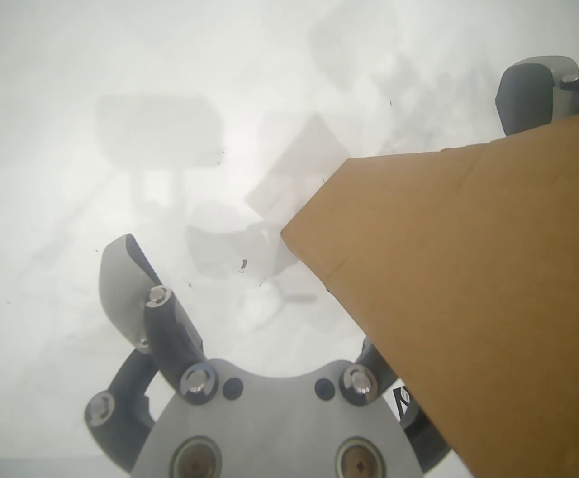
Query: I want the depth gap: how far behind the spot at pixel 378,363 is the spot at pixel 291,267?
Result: approximately 4.6in
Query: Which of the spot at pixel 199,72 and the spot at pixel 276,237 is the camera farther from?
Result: the spot at pixel 276,237
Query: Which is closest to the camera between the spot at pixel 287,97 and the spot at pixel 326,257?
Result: the spot at pixel 326,257
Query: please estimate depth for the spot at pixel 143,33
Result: approximately 4.4in
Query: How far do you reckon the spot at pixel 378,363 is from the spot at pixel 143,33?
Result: approximately 7.7in
